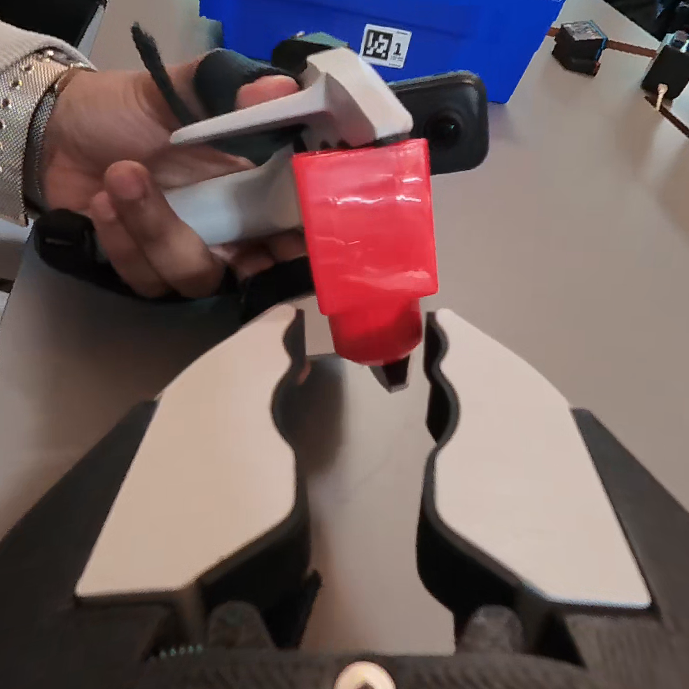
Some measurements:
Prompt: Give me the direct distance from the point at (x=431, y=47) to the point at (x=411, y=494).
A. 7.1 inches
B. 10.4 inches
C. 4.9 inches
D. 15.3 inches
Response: D

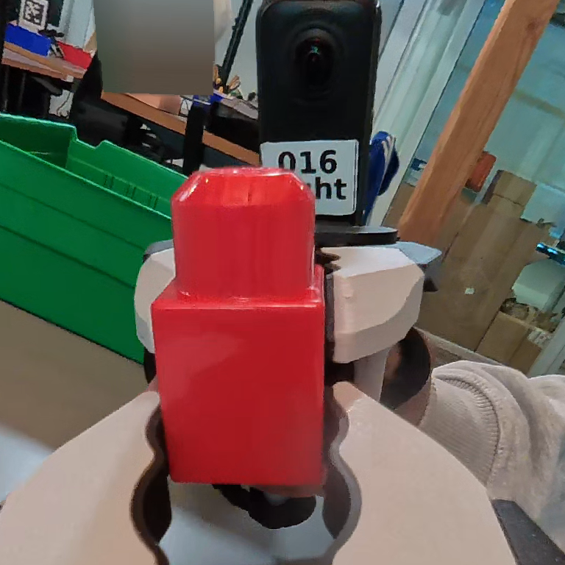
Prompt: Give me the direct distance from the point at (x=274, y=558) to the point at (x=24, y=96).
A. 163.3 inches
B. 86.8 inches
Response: A

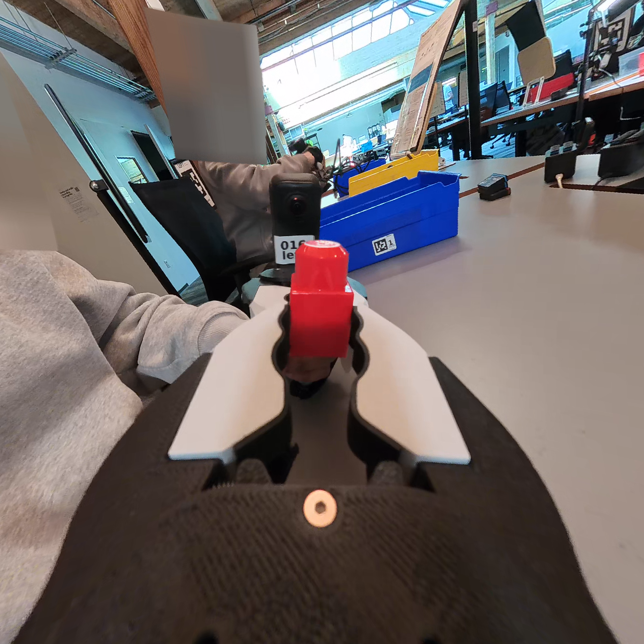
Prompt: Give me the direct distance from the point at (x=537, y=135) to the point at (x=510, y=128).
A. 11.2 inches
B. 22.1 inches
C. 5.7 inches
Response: B

